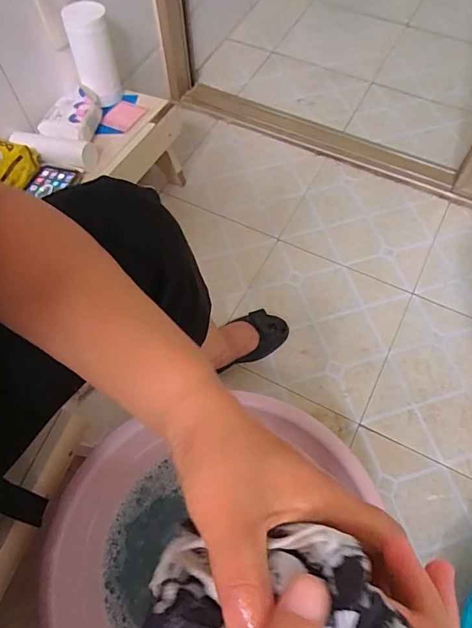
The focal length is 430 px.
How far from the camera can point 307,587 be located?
0.495 ft

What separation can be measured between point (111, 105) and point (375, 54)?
78.5 cm

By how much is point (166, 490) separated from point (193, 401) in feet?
1.553

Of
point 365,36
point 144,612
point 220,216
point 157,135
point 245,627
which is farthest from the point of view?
point 365,36

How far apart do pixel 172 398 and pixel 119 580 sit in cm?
49.5

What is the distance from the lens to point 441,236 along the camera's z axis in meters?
0.932

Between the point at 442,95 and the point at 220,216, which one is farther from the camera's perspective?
the point at 442,95

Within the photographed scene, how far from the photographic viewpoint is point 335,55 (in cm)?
120.1

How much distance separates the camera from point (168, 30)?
96.4cm

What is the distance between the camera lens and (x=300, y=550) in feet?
0.578

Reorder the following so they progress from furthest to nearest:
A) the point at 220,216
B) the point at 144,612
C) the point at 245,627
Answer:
the point at 220,216
the point at 144,612
the point at 245,627

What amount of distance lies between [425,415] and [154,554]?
509 millimetres

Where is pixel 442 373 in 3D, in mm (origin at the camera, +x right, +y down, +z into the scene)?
(385, 111, 789)

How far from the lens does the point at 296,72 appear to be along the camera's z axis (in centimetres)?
115.9

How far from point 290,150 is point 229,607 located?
1029 mm

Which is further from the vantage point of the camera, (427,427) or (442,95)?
(442,95)

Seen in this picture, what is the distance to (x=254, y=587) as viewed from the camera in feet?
0.521

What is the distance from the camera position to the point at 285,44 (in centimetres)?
120.6

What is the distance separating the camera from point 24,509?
46.7 centimetres

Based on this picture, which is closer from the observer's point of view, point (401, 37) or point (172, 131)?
point (172, 131)

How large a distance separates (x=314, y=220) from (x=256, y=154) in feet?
0.757

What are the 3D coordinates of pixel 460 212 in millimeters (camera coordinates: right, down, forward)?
(499, -225, 954)

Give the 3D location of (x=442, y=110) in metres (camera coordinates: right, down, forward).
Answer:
(0.518, -0.510, 1.090)
